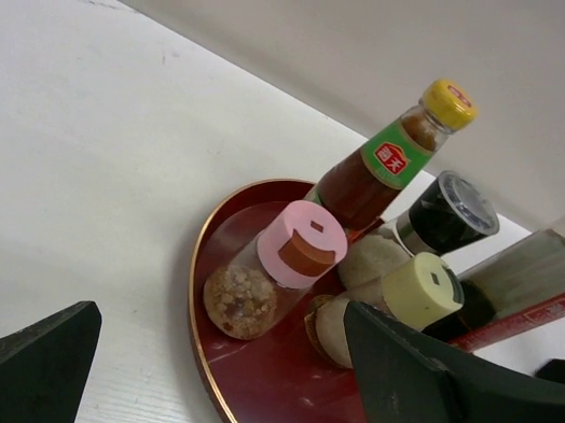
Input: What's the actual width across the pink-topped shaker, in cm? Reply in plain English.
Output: roughly 5.0 centimetres
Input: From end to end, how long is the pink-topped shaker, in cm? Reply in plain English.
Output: I'd say 11.3 centimetres.
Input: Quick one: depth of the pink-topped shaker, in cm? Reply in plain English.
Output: That's 27.9 centimetres.
